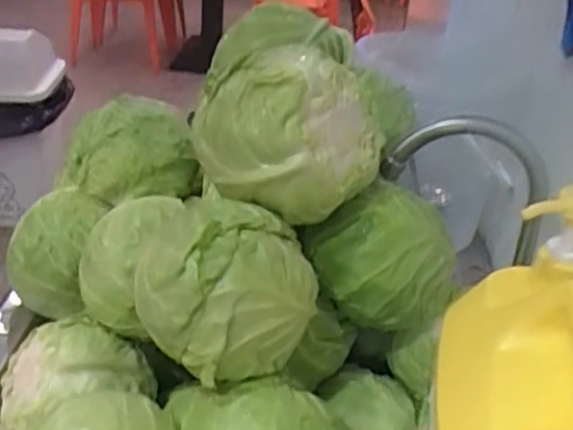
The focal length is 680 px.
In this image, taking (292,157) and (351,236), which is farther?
(351,236)

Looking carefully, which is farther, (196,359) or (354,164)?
(354,164)

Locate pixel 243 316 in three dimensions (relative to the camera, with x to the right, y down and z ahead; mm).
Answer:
(-31, 73, 487)

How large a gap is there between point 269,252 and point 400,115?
0.279 meters

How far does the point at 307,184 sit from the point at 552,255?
0.183 metres

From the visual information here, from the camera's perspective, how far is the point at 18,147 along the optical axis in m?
2.135

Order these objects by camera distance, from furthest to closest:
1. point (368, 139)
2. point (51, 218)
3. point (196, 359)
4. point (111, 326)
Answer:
1. point (51, 218)
2. point (111, 326)
3. point (368, 139)
4. point (196, 359)

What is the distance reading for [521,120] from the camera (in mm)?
871

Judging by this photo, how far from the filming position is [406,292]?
56.5 cm

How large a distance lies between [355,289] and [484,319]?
141 mm

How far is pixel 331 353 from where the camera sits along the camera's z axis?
618 mm

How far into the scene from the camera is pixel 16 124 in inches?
82.04

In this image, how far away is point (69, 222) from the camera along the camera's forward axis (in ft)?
2.250

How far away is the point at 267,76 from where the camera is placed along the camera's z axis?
524 millimetres

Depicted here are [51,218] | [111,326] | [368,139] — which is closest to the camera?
[368,139]

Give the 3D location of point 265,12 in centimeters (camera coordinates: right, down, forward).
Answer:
(-2.0, -19.0, 64.4)

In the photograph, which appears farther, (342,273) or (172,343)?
(342,273)

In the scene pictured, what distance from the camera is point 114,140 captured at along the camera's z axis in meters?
0.725

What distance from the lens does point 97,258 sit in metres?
0.611

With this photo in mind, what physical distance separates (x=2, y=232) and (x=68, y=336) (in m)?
1.850

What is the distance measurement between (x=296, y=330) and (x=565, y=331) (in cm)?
20.6

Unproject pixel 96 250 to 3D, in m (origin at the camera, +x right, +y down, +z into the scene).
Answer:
(-0.171, 0.032, 0.615)

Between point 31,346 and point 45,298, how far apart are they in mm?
105
